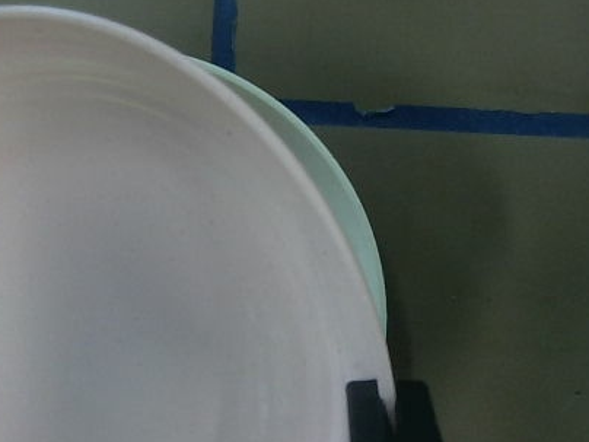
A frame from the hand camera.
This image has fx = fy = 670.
(1) From where this photo was taken, how far away is point x=61, y=279? In mm, please.
Solution: About 204 mm
(2) How far back from the lens is point x=371, y=264? In mm, please.
Solution: About 243 mm
(3) Give me the range from the camera to point x=543, y=244. In mm, please.
Solution: About 271 mm
(4) How long would a straight line from point x=61, y=279 to point x=341, y=234 be? In mm, please.
Solution: About 87 mm
(5) Ranking point x=525, y=206 and point x=341, y=234 by distance from the camera, which comes out farther?
Solution: Point x=525, y=206
(6) How far is point x=553, y=34 from me, looking through this camera? In mm, please.
Solution: About 265 mm
(7) Would point x=417, y=289 be more than 600 mm from the camera in this shot? Return a boolean.
Solution: False
(8) Length of the straight line joining point x=371, y=264 and point x=553, y=34? In mm, please.
Solution: About 122 mm
